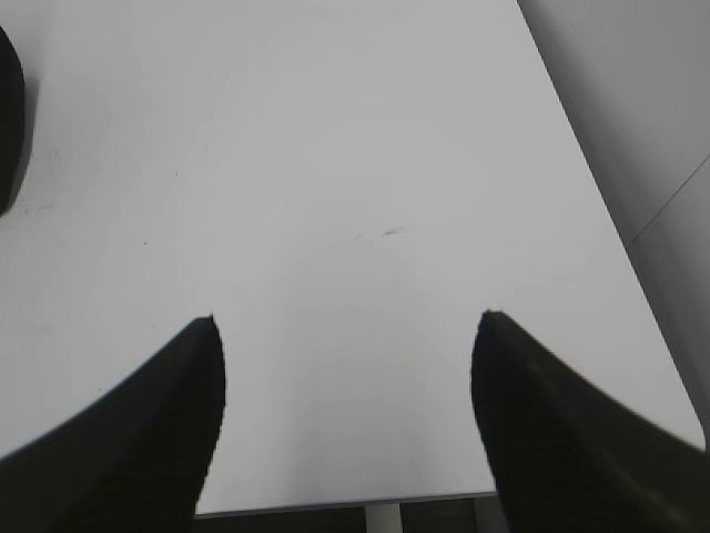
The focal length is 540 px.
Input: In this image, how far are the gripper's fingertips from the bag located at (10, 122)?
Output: Around 14.8 inches, I'd say.
